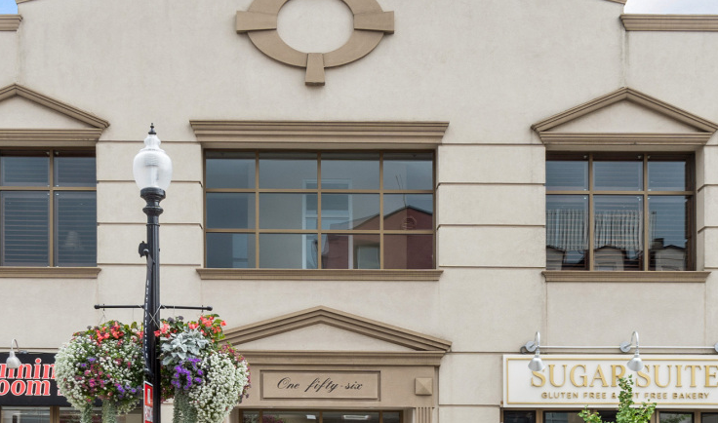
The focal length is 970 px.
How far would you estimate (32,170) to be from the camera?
14.9 metres

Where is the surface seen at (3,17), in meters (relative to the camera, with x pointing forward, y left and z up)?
(14.67, 5.38, 2.94)

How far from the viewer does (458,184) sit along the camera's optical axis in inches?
580

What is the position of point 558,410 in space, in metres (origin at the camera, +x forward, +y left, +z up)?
(14.58, -2.98, -2.99)

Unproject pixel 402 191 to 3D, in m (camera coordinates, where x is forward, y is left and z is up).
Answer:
(15.12, -0.67, 0.30)

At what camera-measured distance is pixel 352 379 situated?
14294mm

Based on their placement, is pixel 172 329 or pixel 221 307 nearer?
pixel 172 329

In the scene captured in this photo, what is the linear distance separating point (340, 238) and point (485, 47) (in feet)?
11.9

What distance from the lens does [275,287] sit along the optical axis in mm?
14434

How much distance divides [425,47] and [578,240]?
3759 mm

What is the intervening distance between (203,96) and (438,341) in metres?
5.09

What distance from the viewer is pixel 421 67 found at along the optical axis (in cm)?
1493

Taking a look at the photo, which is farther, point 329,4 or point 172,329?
point 329,4

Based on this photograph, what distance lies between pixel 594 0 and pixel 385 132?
378cm

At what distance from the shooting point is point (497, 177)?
48.5 ft

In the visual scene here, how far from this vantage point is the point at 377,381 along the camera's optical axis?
14.3 m

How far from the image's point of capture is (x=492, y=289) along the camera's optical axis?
14.5 m

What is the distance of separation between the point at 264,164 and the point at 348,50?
2.16m

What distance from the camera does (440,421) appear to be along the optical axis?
46.8 ft

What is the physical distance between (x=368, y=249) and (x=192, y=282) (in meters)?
2.72
